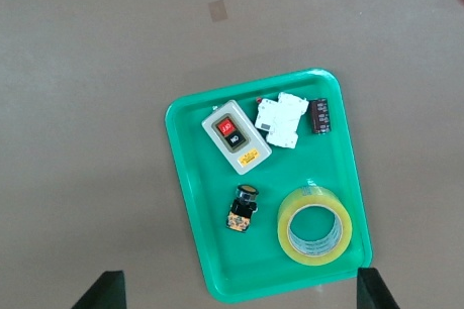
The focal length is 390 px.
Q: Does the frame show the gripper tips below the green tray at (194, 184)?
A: Yes
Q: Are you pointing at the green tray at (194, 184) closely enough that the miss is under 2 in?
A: No
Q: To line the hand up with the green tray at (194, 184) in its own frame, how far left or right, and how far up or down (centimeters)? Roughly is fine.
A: 10 left, 6 down
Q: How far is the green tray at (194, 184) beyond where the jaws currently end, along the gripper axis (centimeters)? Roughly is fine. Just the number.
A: 43
